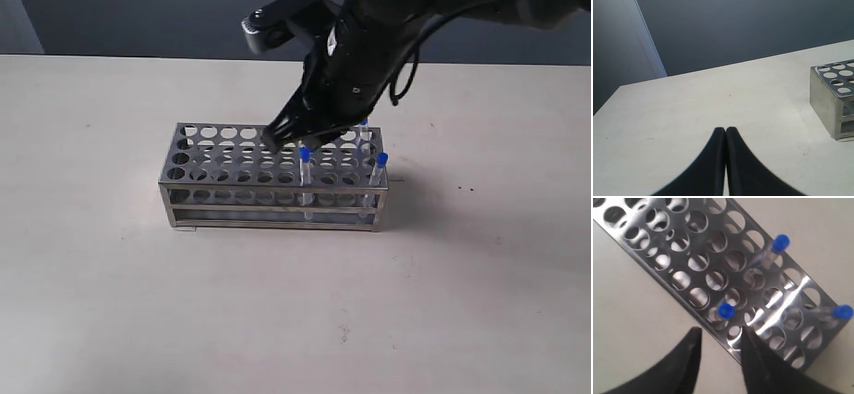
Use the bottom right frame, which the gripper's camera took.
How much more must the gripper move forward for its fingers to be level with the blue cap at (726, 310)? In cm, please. Roughly 3.9 centimeters ahead of the tips.
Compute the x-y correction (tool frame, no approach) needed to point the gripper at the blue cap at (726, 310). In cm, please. The offset is 0.4 centimeters to the right and 0.0 centimeters up.
